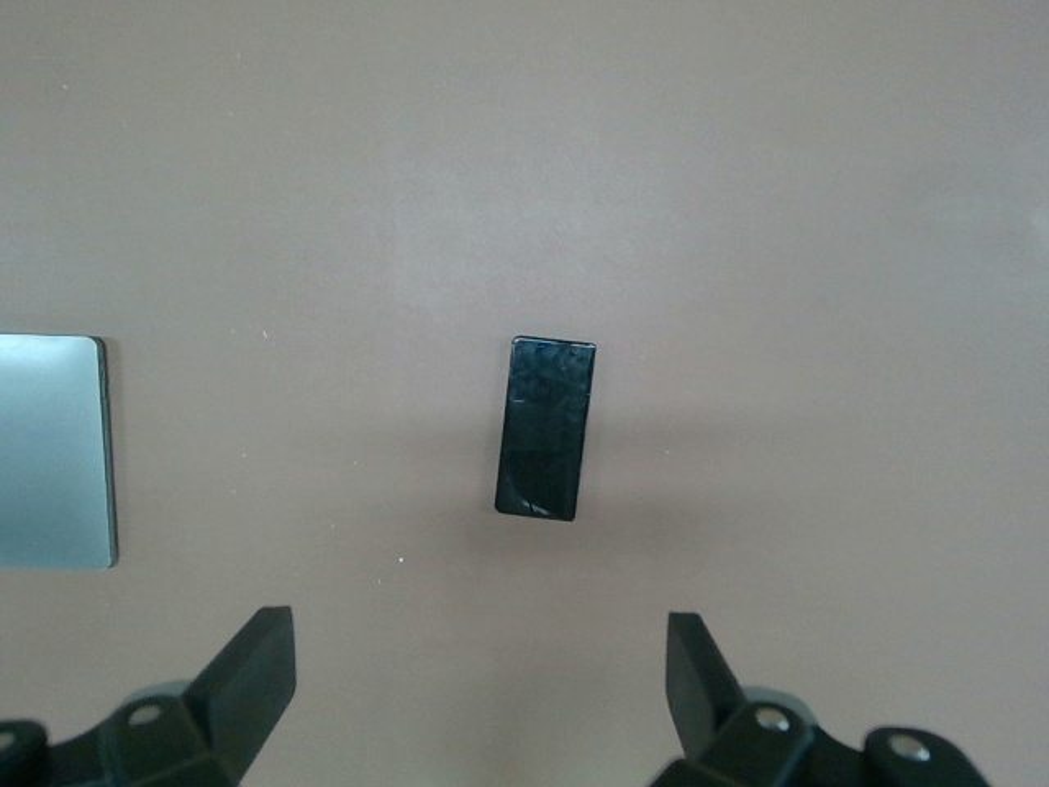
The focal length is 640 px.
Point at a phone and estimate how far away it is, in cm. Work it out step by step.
Location: (551, 369)
Edges: (535, 517), (554, 339)
Size in the image = sqrt((554 - 535)**2 + (517 - 339)**2) = 179 px
Real size ~ 15.8 cm
Depth = focal length * real size / size in the image = 640 * 15.8 / 179 = 56.5 cm
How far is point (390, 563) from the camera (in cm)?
57.9
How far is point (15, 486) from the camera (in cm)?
56.6
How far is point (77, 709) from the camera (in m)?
0.60
